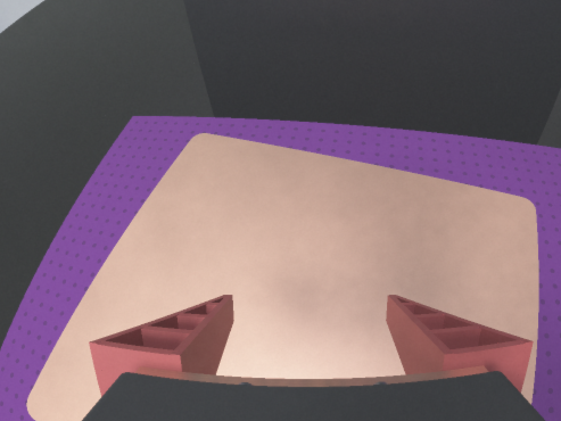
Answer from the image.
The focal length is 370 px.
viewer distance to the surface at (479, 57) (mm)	483
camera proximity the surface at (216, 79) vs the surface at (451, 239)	surface at (451, 239)
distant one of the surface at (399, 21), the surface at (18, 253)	surface at (18, 253)
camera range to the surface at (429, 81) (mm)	544
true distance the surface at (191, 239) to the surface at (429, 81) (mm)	455
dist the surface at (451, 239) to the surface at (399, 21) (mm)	360
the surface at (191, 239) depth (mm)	315
